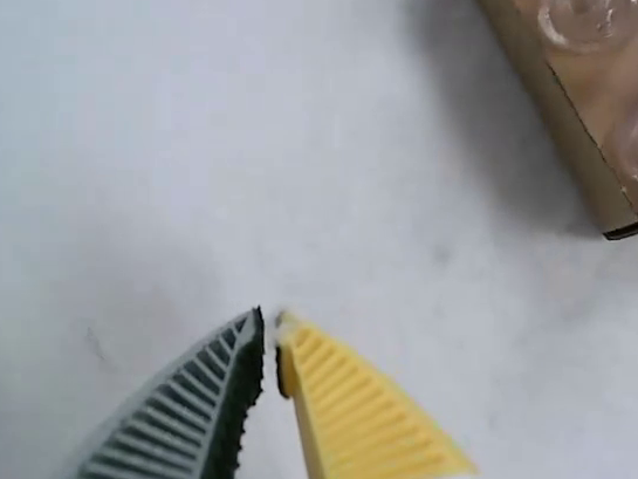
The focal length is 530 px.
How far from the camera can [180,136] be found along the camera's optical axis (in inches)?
10.91

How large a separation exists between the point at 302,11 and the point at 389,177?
0.320ft

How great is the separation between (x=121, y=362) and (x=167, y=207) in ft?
0.275

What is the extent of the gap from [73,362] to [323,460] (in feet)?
0.765

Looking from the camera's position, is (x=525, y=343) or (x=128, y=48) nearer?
(x=525, y=343)

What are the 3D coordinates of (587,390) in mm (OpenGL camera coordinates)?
(106, -60, -212)

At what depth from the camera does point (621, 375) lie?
0.209 meters

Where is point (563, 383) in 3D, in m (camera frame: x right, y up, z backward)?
(0.098, -0.058, -0.215)

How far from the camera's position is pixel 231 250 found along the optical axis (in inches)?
10.29

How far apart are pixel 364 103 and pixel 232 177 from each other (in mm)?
75

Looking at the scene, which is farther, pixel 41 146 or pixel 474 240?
pixel 41 146

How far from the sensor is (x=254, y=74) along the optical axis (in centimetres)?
26.9

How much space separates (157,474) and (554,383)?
7.13 inches

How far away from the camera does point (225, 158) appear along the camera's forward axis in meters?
0.268

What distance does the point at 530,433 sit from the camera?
0.709 feet

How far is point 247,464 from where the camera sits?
0.811ft

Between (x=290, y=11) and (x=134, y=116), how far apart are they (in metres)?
0.101

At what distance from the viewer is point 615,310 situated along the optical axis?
212 millimetres

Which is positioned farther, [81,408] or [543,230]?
[81,408]

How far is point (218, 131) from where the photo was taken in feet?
0.890

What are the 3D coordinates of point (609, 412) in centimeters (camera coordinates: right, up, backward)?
(11.3, -6.7, -20.9)
